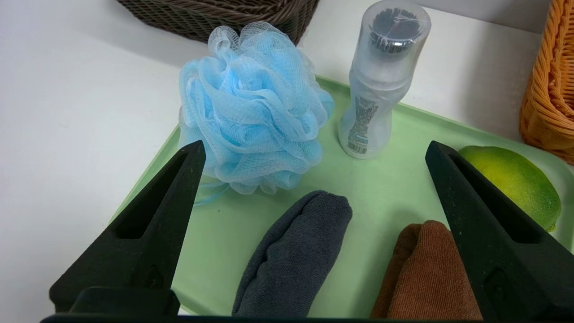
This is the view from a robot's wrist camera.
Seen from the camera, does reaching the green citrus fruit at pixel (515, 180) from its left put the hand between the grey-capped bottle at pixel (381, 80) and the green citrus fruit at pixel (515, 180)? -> yes
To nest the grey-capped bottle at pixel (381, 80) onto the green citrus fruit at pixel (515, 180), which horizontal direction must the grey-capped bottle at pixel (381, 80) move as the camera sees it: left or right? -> right
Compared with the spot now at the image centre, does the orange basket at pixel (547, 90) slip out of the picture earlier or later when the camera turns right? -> later
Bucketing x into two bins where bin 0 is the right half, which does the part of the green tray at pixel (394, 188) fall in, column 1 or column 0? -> column 0
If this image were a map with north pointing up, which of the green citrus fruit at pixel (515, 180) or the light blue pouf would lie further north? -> the light blue pouf
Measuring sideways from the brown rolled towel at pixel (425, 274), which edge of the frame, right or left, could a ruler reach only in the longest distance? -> left
